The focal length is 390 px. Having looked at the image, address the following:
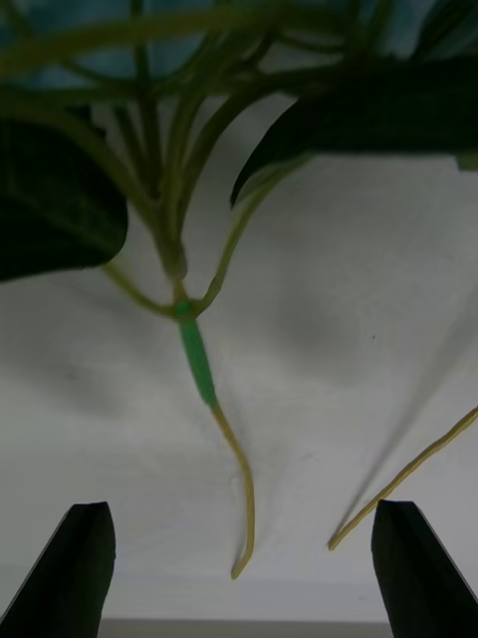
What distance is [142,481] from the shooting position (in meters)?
0.144

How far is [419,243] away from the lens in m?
0.108

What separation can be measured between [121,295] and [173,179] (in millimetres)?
33

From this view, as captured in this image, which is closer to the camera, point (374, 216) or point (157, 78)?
point (157, 78)

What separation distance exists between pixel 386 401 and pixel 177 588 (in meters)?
0.141

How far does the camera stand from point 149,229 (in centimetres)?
9.6

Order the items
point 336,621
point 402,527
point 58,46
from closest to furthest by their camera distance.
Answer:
point 58,46, point 402,527, point 336,621

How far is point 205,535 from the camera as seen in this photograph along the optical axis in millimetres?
168

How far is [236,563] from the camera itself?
184mm

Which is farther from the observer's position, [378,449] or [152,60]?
[378,449]

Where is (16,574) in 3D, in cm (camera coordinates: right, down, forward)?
(-9.3, 10.9, 16.6)

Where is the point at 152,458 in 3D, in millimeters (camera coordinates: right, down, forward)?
(-29, 49, 138)

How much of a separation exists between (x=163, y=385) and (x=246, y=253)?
0.161 ft

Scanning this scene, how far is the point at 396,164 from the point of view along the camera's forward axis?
0.313 ft

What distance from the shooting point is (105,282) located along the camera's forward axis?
10.1 centimetres

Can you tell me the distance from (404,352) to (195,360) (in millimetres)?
68

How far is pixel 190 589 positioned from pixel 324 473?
3.90 inches

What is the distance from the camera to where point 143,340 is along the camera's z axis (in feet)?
0.368

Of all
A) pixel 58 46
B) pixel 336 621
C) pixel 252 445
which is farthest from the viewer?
pixel 336 621

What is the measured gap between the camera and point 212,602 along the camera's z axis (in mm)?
202

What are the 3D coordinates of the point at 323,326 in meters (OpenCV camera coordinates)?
(0.027, 0.002, 0.118)

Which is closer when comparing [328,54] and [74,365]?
[328,54]
